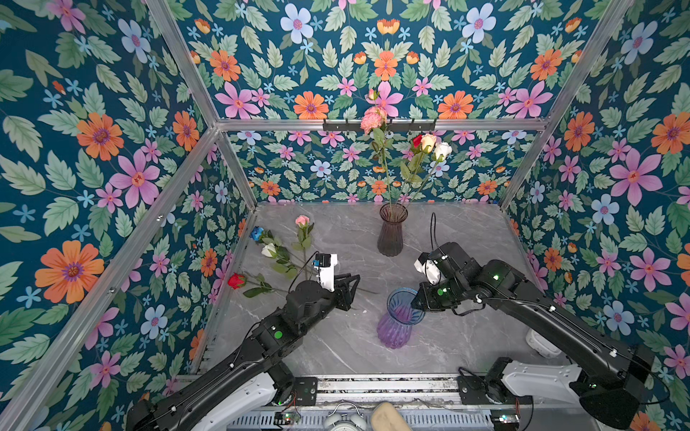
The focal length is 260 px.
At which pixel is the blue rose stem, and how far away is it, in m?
(257, 234), 1.058 m
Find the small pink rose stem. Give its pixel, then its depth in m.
(304, 242), 1.066 m
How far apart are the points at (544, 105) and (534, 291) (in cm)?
76.1
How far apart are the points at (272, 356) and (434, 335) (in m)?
0.551
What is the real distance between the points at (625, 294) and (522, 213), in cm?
48.7
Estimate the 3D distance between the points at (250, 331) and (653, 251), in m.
0.930
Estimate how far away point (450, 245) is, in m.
0.554
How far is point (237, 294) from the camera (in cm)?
94.5
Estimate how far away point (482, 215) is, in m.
1.191
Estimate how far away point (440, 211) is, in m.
1.202
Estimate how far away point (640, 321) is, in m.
0.658
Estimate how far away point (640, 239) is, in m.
0.656
